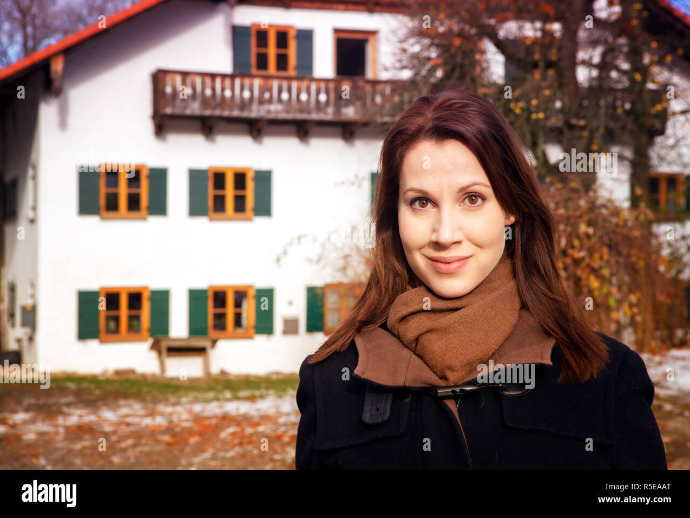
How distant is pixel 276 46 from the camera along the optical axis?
18.3 m

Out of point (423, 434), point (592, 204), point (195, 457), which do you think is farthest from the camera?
point (195, 457)

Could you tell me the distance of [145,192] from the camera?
1740 cm

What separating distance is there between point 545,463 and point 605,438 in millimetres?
149

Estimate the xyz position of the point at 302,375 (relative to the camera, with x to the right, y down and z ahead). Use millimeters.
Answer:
(-111, 304, 1946)

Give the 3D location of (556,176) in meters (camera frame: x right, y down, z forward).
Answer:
(2.32, -0.91, 8.15)

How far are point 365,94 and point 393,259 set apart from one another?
1576 cm

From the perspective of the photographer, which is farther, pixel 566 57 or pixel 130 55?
pixel 130 55

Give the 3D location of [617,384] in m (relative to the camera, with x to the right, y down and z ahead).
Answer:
(0.64, 0.30, 1.75)

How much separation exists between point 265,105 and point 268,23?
243cm

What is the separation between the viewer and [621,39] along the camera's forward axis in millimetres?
13124

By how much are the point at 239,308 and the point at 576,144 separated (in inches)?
355

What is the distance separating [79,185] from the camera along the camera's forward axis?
1740 cm

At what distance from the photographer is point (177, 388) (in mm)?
15866

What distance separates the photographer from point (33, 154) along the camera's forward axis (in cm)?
1797

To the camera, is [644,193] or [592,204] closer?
[592,204]

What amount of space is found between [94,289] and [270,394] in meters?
5.86

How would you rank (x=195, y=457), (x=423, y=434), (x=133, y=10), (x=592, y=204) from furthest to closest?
(x=133, y=10) → (x=195, y=457) → (x=592, y=204) → (x=423, y=434)

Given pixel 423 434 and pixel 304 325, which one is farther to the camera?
pixel 304 325

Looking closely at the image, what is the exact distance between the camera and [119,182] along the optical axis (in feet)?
57.1

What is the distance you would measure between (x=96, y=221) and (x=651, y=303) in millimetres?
13419

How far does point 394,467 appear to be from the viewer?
1781 mm

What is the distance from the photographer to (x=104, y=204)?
17557 mm
